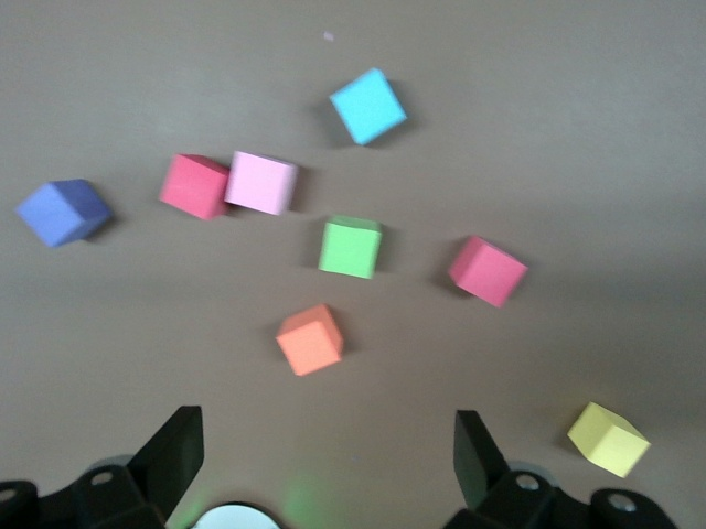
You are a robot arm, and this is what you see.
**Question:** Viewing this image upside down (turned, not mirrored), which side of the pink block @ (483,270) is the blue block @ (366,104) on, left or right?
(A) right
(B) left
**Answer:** (A) right

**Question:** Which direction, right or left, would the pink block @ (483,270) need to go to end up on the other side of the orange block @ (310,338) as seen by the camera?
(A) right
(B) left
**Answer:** (B) left

